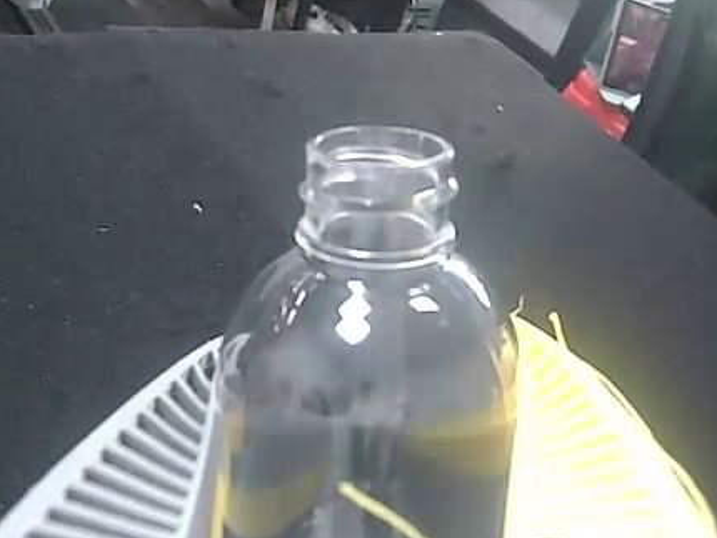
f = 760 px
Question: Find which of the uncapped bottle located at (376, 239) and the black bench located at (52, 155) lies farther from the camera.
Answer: The black bench.

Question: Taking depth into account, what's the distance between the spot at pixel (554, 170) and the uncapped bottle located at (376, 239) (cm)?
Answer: 37.9 centimetres.

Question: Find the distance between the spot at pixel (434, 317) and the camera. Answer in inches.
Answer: 3.8 inches.

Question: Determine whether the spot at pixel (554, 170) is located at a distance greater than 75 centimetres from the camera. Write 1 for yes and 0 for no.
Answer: 0

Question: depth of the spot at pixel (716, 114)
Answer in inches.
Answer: 27.7 inches.

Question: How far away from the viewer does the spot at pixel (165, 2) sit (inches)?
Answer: 80.4 inches.

